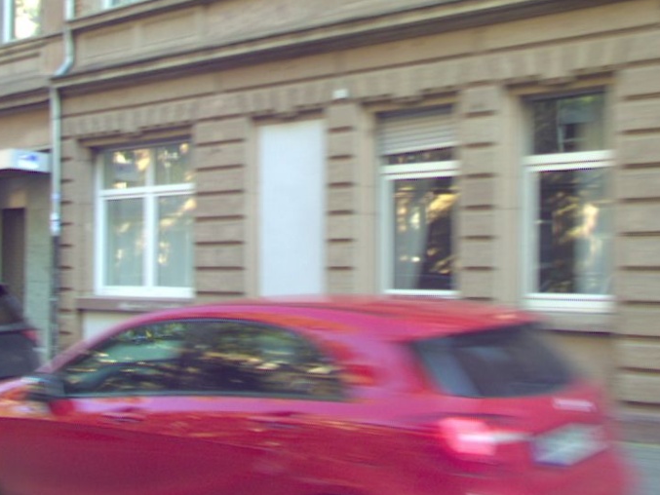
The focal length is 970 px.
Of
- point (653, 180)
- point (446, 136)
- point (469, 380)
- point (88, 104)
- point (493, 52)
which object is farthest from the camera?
point (88, 104)

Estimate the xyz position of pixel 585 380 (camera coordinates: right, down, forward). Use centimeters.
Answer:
(110, 57, 437)

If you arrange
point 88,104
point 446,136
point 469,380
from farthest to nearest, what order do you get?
point 88,104 → point 446,136 → point 469,380

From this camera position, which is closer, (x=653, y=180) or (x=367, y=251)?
(x=653, y=180)

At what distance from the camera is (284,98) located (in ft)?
35.4

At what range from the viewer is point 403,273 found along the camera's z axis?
10805 millimetres

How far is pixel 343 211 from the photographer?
34.0ft

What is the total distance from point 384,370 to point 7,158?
9.67 metres

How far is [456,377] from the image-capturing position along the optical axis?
12.7 ft

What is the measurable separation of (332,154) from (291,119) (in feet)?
2.53

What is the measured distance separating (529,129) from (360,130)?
177 cm

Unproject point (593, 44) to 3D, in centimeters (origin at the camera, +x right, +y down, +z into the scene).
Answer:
(229, -174, 889)

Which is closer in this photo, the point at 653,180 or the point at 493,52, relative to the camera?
the point at 653,180

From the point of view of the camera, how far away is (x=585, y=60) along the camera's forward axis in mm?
8918

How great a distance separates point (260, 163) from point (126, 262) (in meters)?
3.14

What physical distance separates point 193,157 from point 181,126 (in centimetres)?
41

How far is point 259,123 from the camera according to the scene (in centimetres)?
1119

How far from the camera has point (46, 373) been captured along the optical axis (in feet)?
18.3

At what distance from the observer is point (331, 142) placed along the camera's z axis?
1045cm

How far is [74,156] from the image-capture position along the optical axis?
42.4 ft

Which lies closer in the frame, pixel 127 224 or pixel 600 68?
pixel 600 68

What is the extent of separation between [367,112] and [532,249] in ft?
7.31

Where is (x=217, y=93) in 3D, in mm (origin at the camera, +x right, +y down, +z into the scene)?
(-1342, -1767, 11412)
